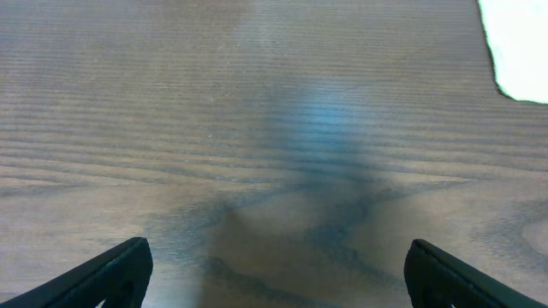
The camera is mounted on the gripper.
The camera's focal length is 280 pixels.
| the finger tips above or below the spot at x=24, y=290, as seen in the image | above |
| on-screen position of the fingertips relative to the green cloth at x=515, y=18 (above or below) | below |
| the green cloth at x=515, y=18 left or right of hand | right |
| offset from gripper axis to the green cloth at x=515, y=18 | right 22 centimeters and up 7 centimeters |
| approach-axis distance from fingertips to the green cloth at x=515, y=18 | 21 centimeters |
